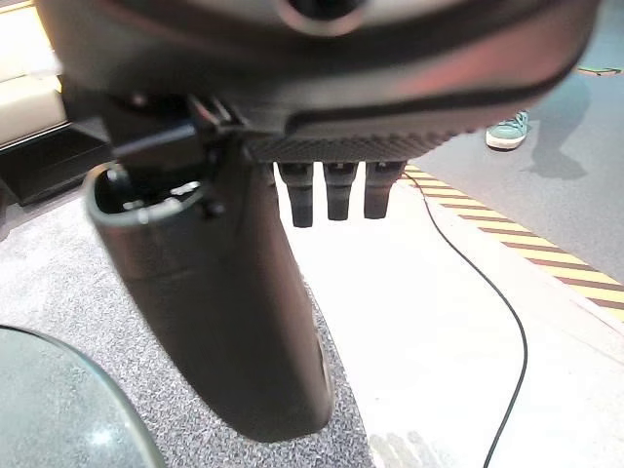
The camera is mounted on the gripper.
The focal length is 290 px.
How big is the depth gap between the surface at (53, 314) and the surface at (145, 433)?
1: 50.9 centimeters
2: 94.9 centimeters
-> 1
What distance separates the surface at (511, 97) from the camera?
1: 10.7 centimeters
2: 5.1 centimeters
3: 22.3 centimeters
4: 2.5 centimeters
-> 2
What is the depth value of the surface at (344, 430)?
1: 66.8 centimeters
2: 20.2 centimeters
3: 121.4 centimeters
4: 36.8 centimeters
-> 4
